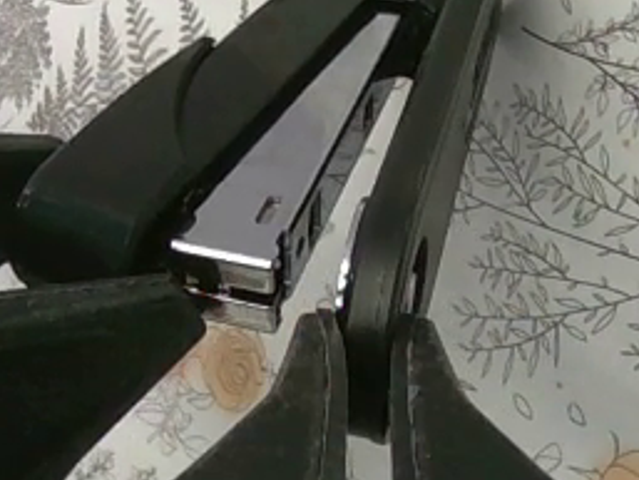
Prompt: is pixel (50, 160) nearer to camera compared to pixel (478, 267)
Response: Yep.

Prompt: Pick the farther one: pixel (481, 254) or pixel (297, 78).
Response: pixel (481, 254)

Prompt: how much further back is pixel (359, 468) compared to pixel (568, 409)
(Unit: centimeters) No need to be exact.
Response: Depth difference is 5 centimeters.

